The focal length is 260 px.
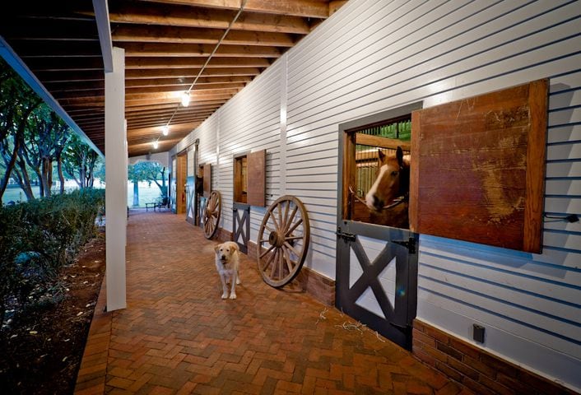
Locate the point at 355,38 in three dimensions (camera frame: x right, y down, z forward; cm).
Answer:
(89, -216, 354)

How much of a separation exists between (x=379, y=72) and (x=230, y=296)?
3.80 m

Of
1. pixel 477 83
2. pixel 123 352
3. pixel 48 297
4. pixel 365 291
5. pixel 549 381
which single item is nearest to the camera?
pixel 549 381

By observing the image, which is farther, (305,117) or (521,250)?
(305,117)

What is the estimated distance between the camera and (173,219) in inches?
539

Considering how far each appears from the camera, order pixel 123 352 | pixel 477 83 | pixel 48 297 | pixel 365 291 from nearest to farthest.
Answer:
pixel 477 83 < pixel 123 352 < pixel 365 291 < pixel 48 297

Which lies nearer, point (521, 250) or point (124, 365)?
point (521, 250)

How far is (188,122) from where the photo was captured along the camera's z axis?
1077 centimetres

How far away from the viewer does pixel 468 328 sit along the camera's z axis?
2.30 meters

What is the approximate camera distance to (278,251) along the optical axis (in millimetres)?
4750

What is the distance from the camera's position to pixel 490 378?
6.96 feet

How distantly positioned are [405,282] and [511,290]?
0.95m

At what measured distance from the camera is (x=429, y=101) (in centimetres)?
263

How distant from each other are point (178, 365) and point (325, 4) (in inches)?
204

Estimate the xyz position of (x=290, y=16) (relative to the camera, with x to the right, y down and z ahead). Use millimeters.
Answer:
(7, -3035, 4363)

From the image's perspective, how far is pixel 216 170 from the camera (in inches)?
359

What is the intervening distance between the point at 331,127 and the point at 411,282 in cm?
237

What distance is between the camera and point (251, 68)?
611 centimetres

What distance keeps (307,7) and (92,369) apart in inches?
204

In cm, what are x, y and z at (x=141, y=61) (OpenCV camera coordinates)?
(-280, -255, 489)

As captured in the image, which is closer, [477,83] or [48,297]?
[477,83]

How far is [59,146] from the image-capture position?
13.1m

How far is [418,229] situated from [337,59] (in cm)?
273
